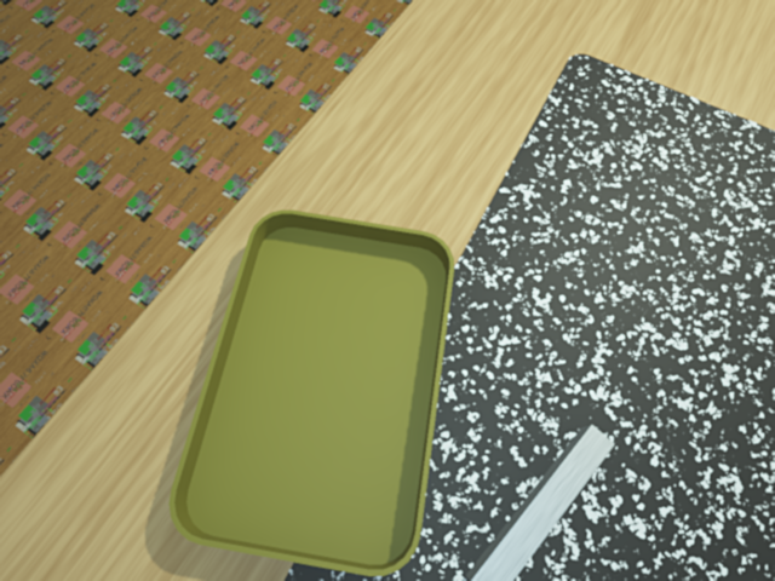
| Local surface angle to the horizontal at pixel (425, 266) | 0 deg |
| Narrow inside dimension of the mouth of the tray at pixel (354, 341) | 124 millimeters |
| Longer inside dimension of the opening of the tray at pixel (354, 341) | 189 millimeters |
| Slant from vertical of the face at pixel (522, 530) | 90 deg |
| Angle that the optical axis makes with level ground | 68 deg |
